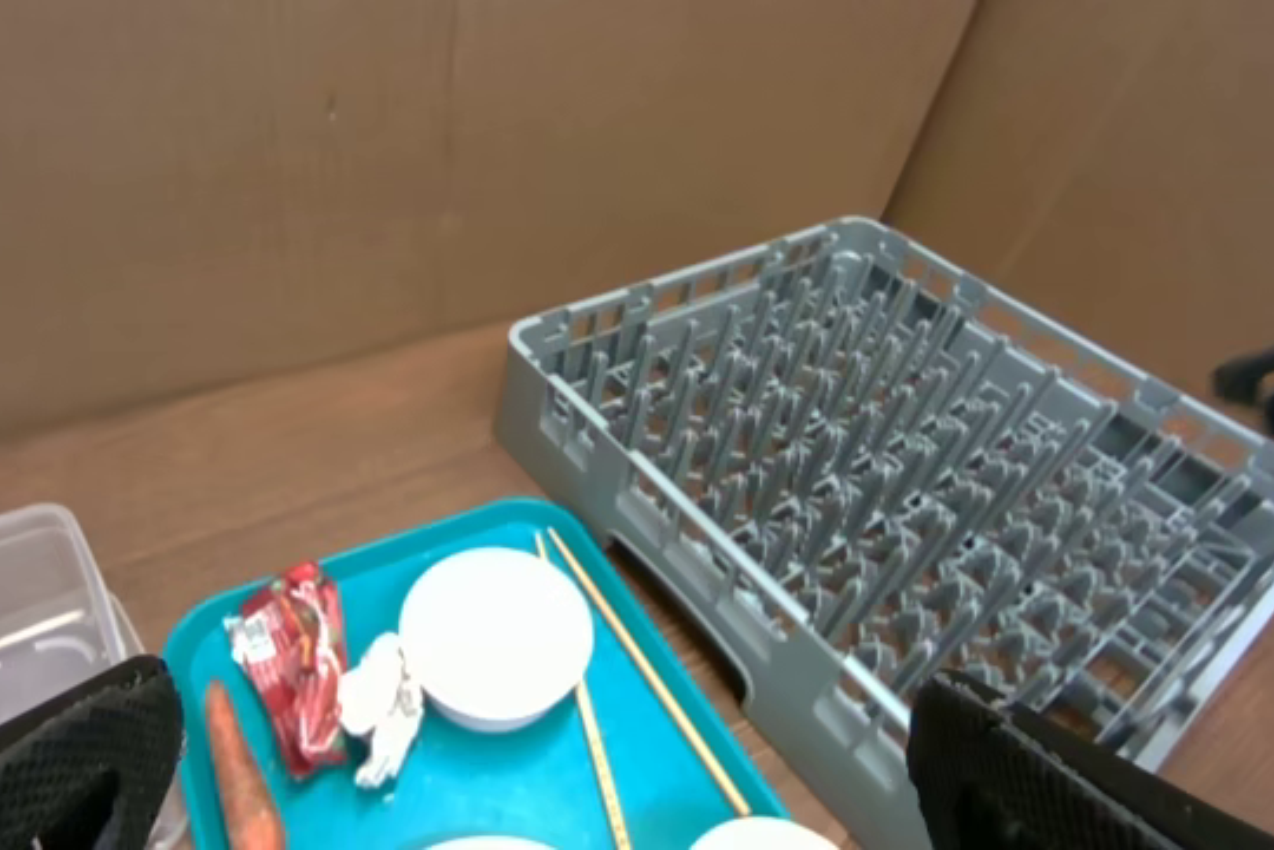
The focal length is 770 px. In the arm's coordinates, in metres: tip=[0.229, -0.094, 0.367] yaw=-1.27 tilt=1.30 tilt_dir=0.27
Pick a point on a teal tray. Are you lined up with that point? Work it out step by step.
Teal tray: at (484, 782)
Spot straight below the gripper: below the image
Offset right in the image ≈ 0.012 m
Offset up in the image ≈ 0.149 m
Image right, in the arm's axes = (cos(yaw), sin(yaw)) = (cos(-1.27), sin(-1.27)) = (0.296, -0.955)
Image up, in the arm's axes = (-sin(yaw), cos(yaw)) = (0.955, 0.296)
Move = offset right × image right + offset up × image up = 0.012 × (0.296, -0.955) + 0.149 × (0.955, 0.296) = (0.146, 0.033) m
New position = tip + move = (0.229, -0.094) + (0.146, 0.033) = (0.375, -0.061) m
Distance to move = √(0.146² + 0.033²) = 0.150 m
Lined up (within 0.02 m)? 0.150 ≥ 0.02, so no
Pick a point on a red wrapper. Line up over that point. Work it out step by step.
Red wrapper: at (286, 629)
Spot straight below the gripper: below the image
Offset right in the image ≈ -0.124 m
Offset up in the image ≈ 0.234 m
Image right, in the arm's axes = (cos(yaw), sin(yaw)) = (cos(-1.27), sin(-1.27)) = (0.296, -0.955)
Image up, in the arm's axes = (-sin(yaw), cos(yaw)) = (0.955, 0.296)
Move = offset right × image right + offset up × image up = -0.124 × (0.296, -0.955) + 0.234 × (0.955, 0.296) = (0.187, 0.188) m
New position = tip + move = (0.229, -0.094) + (0.187, 0.188) = (0.416, 0.094) m
Distance to move = √(0.187² + 0.188²) = 0.265 m
Lined up already (within 0.02 m)? 0.265 ≥ 0.02, so no
